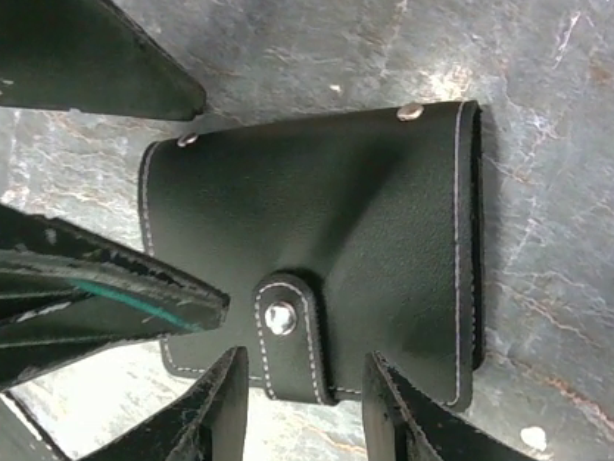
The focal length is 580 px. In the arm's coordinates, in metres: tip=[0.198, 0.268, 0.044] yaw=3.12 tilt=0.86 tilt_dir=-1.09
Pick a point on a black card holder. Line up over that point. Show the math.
Black card holder: pixel (334, 224)
Where the gripper would land: (335, 345)
Gap right in the picture ≈ 0.000 m
Gap up in the picture ≈ 0.035 m
Picture right, in the arm's axes = (cos(yaw), sin(yaw)) = (cos(3.12), sin(3.12)) = (-1.000, 0.022)
Picture up, in the arm's axes = (-sin(yaw), cos(yaw)) = (-0.022, -1.000)
Move = gap right * picture right + gap up * picture up = 0.000 * (-1.000, 0.022) + 0.035 * (-0.022, -1.000) = (-0.001, -0.035) m
Goal = tip + move = (0.198, 0.268) + (-0.001, -0.035) = (0.197, 0.233) m
Distance to move = sqrt((-0.001)^2 + (-0.035)^2) = 0.035 m
Lined up before moving (within 0.02 m)? 0.035 >= 0.02, so no
